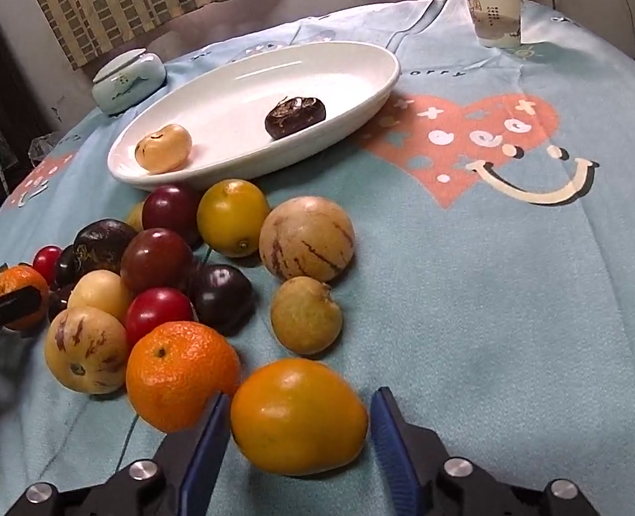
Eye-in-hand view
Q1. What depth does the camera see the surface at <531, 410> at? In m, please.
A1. 0.100 m

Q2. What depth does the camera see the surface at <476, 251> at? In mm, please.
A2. 153 mm

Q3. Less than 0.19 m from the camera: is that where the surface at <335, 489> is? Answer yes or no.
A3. Yes

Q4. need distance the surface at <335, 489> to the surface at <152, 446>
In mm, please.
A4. 80 mm

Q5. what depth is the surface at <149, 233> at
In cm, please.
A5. 17.4 cm

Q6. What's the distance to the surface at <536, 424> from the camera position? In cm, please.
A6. 9.6 cm

